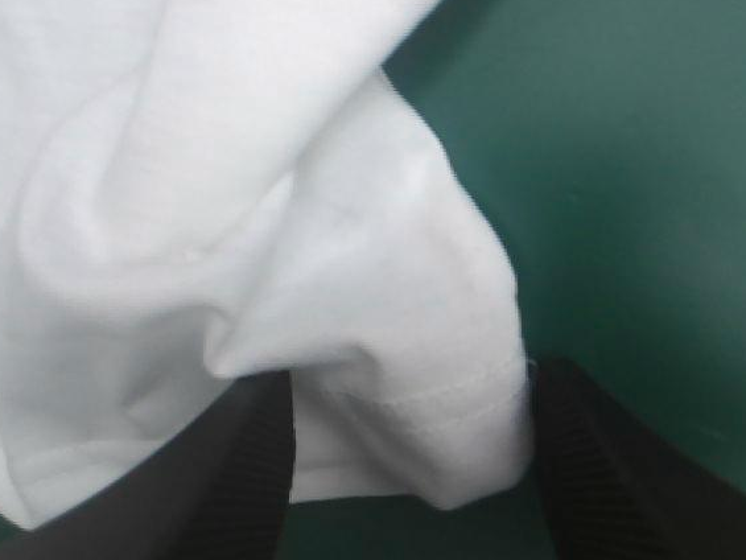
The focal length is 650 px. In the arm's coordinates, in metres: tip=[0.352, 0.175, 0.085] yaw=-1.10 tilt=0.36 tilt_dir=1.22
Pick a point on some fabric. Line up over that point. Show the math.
Fabric: at (221, 202)
Spot straight below the gripper: (411, 405)
Gap right in the image ~ -0.035 m
Gap up in the image ~ 0.037 m
Image right, in the arm's axes = (cos(yaw), sin(yaw)) = (cos(-1.10), sin(-1.10)) = (0.454, -0.891)
Image up, in the arm's axes = (-sin(yaw), cos(yaw)) = (0.891, 0.454)
Move = gap right * image right + gap up * image up = -0.035 * (0.454, -0.891) + 0.037 * (0.891, 0.454) = (0.017, 0.048) m
Goal = tip + move = (0.352, 0.175) + (0.017, 0.048) = (0.369, 0.223) m
Length of the move = sqrt(0.017**2 + 0.048**2) = 0.051 m
Already lined up (within 0.02 m)? 0.051 >= 0.02, so no
